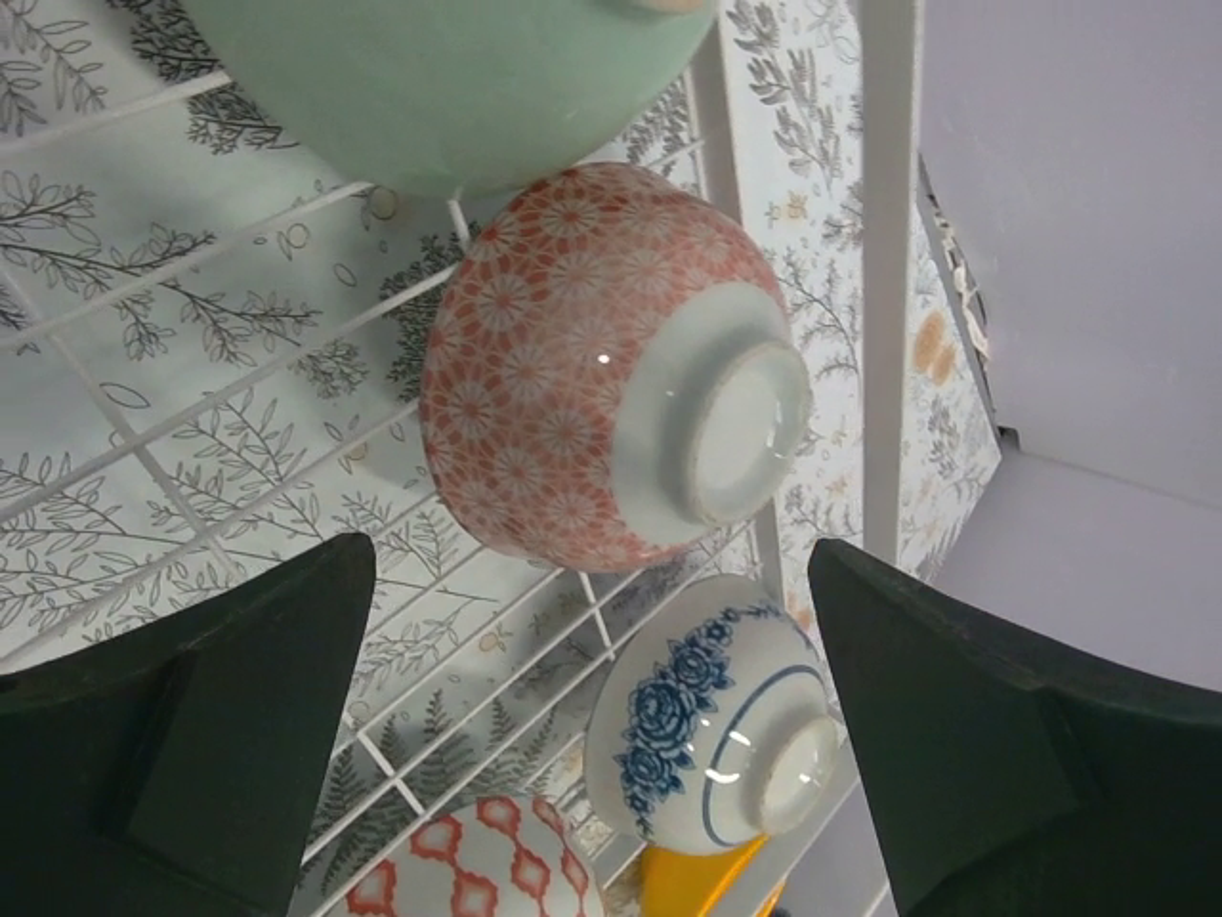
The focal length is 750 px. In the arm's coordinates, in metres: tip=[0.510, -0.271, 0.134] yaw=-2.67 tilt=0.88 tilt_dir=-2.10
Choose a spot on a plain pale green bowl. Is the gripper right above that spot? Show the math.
Plain pale green bowl: at (422, 96)
Going straight down, the gripper lands at: (434, 471)
Offset right in the image ≈ -0.011 m
Offset up in the image ≈ 0.083 m
Image right, in the arm's axes = (cos(yaw), sin(yaw)) = (cos(-2.67), sin(-2.67)) = (-0.891, -0.454)
Image up, in the arm's axes = (-sin(yaw), cos(yaw)) = (0.454, -0.891)
Move = offset right × image right + offset up × image up = -0.011 × (-0.891, -0.454) + 0.083 × (0.454, -0.891) = (0.047, -0.069) m
New position = tip + move = (0.510, -0.271) + (0.047, -0.069) = (0.557, -0.340) m
Length of the move = √(0.047² + (-0.069)²) = 0.083 m
Lined up (within 0.02 m)? 0.083 ≥ 0.02, so no
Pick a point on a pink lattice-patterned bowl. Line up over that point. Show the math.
Pink lattice-patterned bowl: at (499, 858)
Going straight down, the gripper lands at: (434, 471)
Offset right in the image ≈ 0.005 m
Offset up in the image ≈ -0.137 m
Image right, in the arm's axes = (cos(yaw), sin(yaw)) = (cos(-2.67), sin(-2.67)) = (-0.891, -0.454)
Image up, in the arm's axes = (-sin(yaw), cos(yaw)) = (0.454, -0.891)
Move = offset right × image right + offset up × image up = 0.005 × (-0.891, -0.454) + (-0.137) × (0.454, -0.891) = (-0.067, 0.120) m
New position = tip + move = (0.510, -0.271) + (-0.067, 0.120) = (0.443, -0.151) m
Length of the move = √((-0.067)² + 0.120²) = 0.137 m
Lined up already (within 0.02 m)? 0.137 ≥ 0.02, so no
